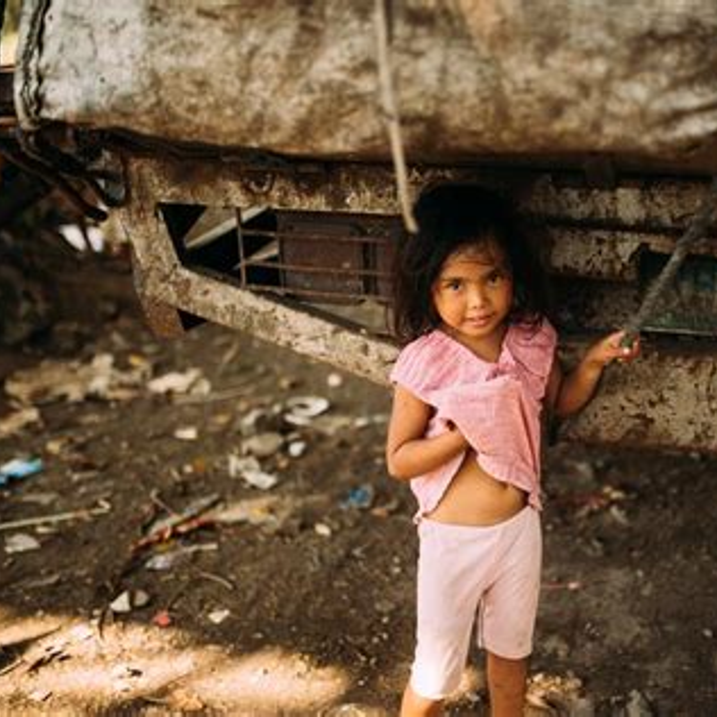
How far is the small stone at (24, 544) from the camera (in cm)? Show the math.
Opposite edges: (3, 547), (39, 541)
Real size: about 11.9 cm
Size in pixels = sqrt((39 - 3)^2 + (547 - 541)^2) = 36 px
Focal length: about 920 px
Depth = focal length * real size / size in pixels = 920 * 11.9 / 36 = 304.1 cm
